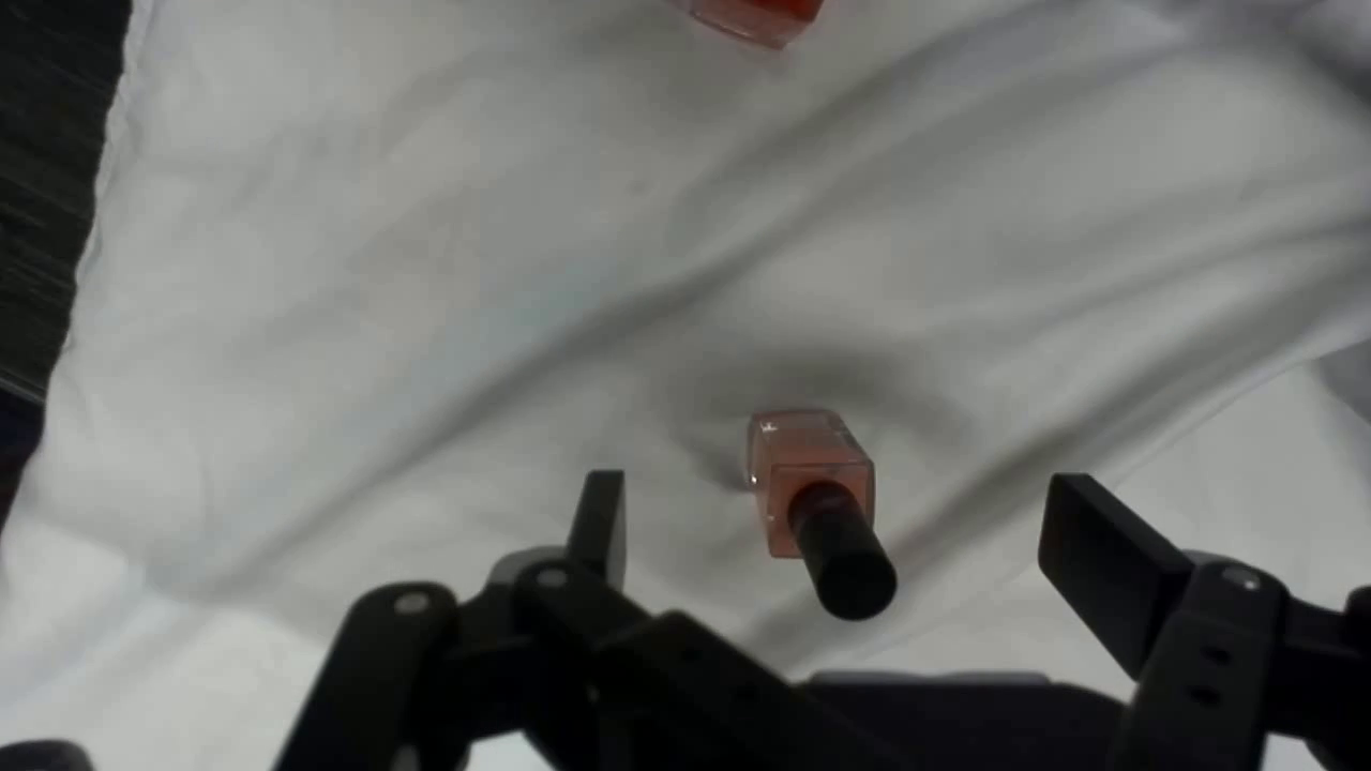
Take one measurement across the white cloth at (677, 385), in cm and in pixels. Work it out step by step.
Real size ≈ 34.5 cm
Opposite edges: (51, 385), (1253, 385)
Size in the image = 1253 − 51 = 1202 px
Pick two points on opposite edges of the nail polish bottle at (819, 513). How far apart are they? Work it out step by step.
Real size ≈ 2.8 cm
Opposite edges: (763, 525), (873, 503)
Size in the image = √((873 − 763)² + (525 − 503)²) = 112 px
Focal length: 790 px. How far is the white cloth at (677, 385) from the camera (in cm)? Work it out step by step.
Distance = focal length × real size / size in the image = 790 × 34.5 / 1202 = 22.7 cm
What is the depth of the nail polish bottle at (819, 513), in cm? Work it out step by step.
Distance = focal length × real size / size in the image = 790 × 2.8 / 112 = 19.8 cm
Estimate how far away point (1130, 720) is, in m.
0.078
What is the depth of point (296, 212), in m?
0.211
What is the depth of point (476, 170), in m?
0.210
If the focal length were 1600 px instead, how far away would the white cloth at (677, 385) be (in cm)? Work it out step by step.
Distance = focal length × real size / size in the image = 1600 × 34.5 / 1202 = 45.9 cm
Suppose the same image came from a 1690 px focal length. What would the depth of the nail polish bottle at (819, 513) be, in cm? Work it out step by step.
Distance = focal length × real size / size in the image = 1690 × 2.8 / 112 = 42.2 cm
